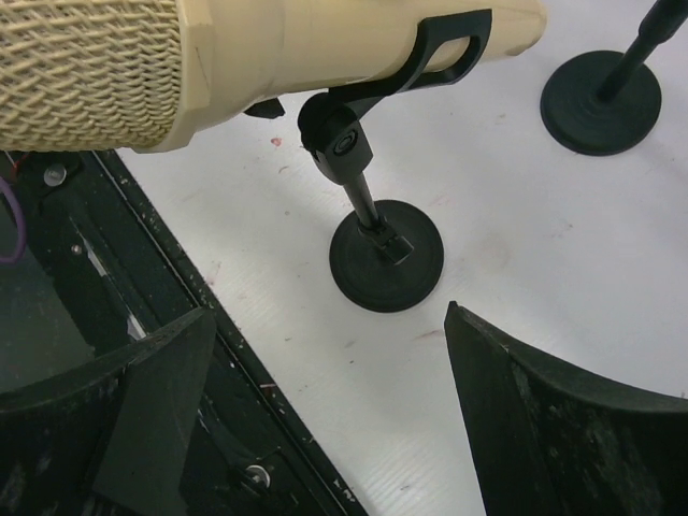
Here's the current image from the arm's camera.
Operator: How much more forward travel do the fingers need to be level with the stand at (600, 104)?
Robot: roughly 30.0cm
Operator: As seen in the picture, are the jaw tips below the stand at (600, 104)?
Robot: yes
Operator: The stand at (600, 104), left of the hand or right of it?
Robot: right
